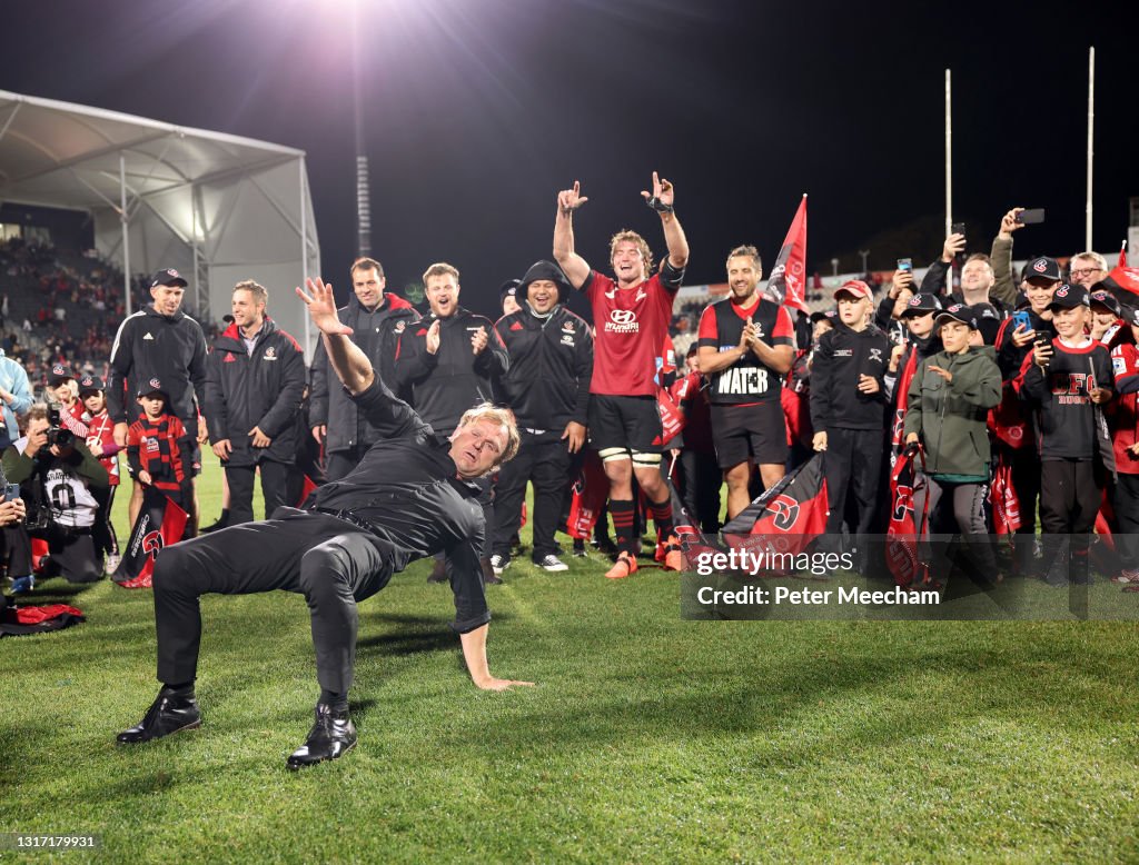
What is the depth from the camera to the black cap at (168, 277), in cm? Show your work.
Edge pixels: (151, 283), (188, 283)
Real size across the line of sight ≈ 27.7 cm
Size in the image = 188 − 151 = 37 px
Focal length ≈ 900 px
Distance from the camera = focal length × real size / size in the image = 900 × 27.7 / 37 = 673.8 cm
